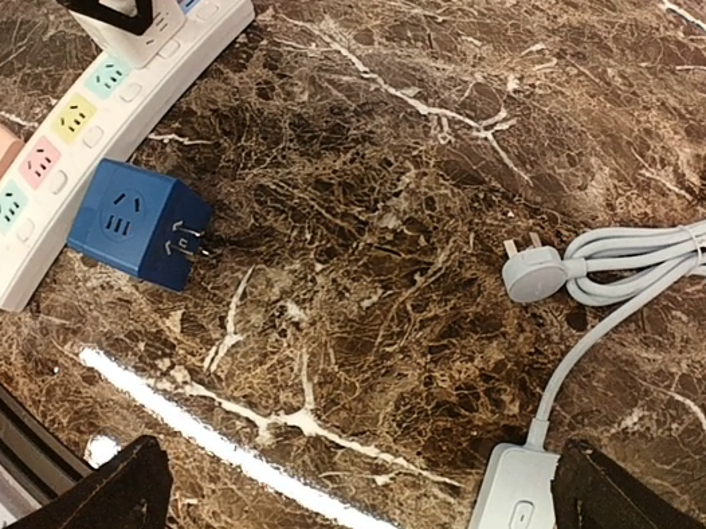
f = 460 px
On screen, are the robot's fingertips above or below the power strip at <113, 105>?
below
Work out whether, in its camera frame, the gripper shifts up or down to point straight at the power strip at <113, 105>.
up
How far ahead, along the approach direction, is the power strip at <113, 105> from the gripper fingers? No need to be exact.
24 centimeters
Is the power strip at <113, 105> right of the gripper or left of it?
left
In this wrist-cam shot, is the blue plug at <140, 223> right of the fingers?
no
